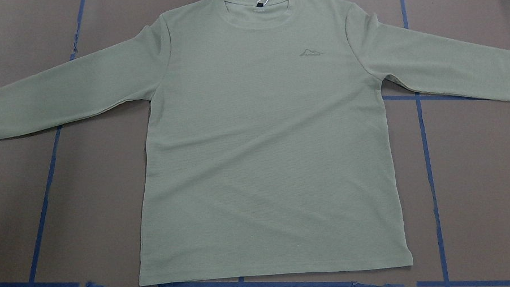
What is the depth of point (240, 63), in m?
0.93
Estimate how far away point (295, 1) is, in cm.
98.3
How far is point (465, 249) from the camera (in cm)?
78.9
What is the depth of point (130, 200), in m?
0.82
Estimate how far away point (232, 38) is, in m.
0.95
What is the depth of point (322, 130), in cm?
87.1
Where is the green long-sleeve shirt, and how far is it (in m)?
(268, 155), 0.852 m
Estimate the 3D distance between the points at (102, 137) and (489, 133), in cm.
84.9
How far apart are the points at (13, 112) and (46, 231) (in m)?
0.28
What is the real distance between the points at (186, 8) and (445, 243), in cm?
78.7
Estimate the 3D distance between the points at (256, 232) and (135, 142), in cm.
32.6
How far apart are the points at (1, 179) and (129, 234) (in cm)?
29.8
